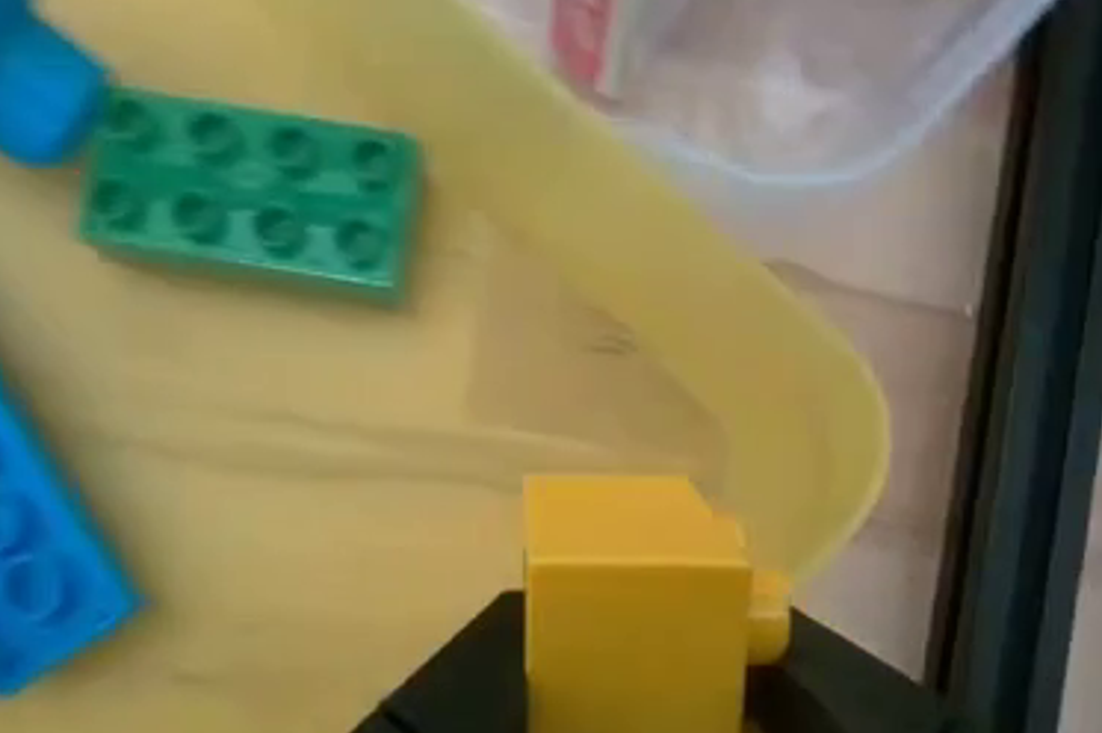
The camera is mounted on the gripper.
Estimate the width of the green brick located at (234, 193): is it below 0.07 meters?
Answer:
yes
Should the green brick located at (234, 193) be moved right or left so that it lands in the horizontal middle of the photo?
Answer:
right
